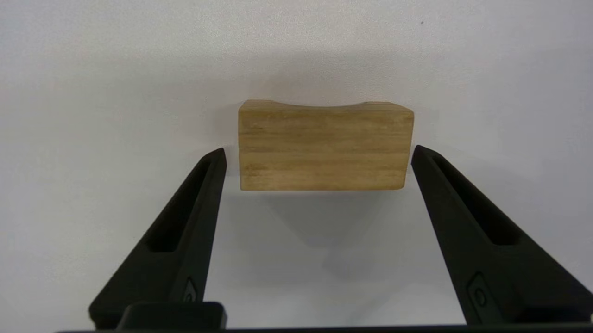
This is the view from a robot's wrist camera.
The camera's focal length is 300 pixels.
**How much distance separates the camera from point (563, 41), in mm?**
118 mm

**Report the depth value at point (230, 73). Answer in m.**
0.117 m

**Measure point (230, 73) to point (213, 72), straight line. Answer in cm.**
0.7 cm

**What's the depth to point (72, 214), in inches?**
5.3 in

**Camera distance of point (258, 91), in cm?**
12.0 cm

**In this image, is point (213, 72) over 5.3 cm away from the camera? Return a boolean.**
True

